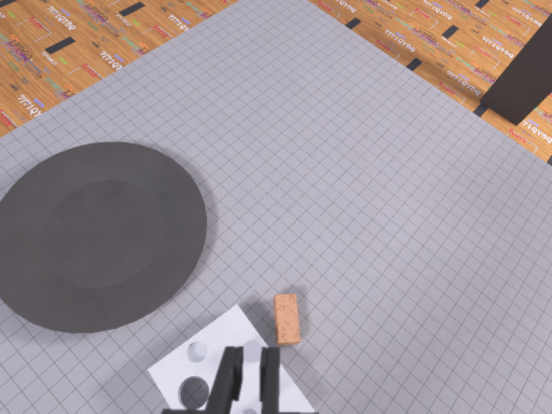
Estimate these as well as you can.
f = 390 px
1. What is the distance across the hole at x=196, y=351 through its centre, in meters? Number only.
0.022
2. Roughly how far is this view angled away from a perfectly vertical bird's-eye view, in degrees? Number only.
28
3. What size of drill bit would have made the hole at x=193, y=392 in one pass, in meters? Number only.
0.031
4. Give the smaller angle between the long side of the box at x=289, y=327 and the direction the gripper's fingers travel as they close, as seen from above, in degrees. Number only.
85
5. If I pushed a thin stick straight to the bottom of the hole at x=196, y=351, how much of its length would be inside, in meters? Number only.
0.009
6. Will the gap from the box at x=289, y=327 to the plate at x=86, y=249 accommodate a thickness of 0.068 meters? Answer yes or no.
Yes
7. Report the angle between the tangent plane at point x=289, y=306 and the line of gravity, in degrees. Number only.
90
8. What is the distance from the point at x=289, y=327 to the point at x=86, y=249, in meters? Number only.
0.262
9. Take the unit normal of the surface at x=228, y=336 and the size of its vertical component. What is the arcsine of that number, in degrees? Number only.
90
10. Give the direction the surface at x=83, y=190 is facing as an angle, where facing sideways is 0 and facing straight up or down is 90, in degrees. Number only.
88
